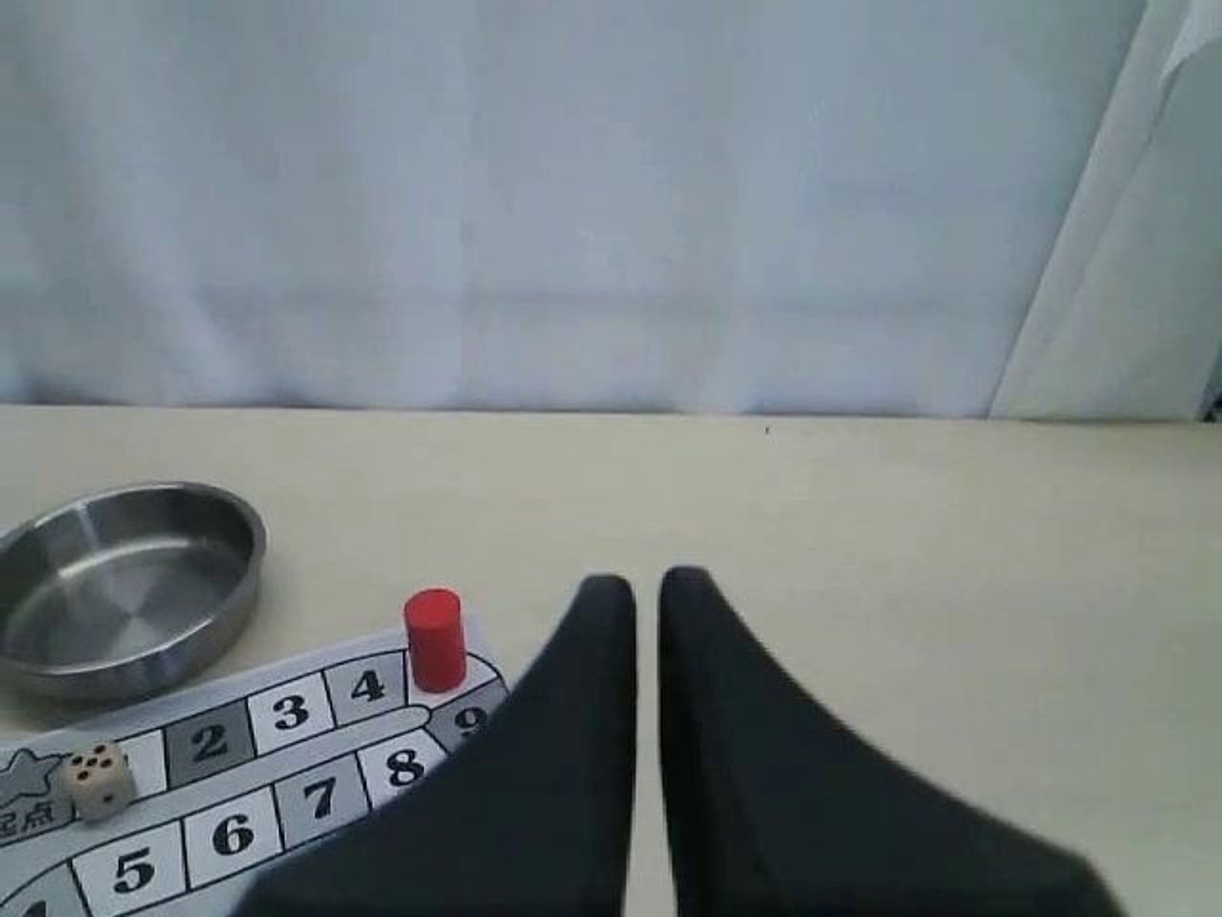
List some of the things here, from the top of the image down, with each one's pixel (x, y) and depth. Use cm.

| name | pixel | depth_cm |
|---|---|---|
| white curtain | [907, 207] | 73.7 |
| stainless steel bowl | [123, 593] | 64.6 |
| red cylinder | [436, 640] | 55.5 |
| numbered board game mat | [243, 772] | 53.1 |
| wooden dice | [100, 782] | 49.2 |

